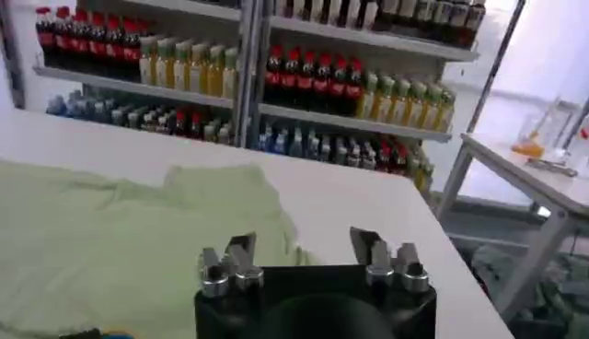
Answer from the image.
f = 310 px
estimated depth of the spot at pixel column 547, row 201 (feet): 2.7
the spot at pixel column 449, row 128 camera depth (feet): 4.6
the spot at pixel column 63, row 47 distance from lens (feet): 4.2
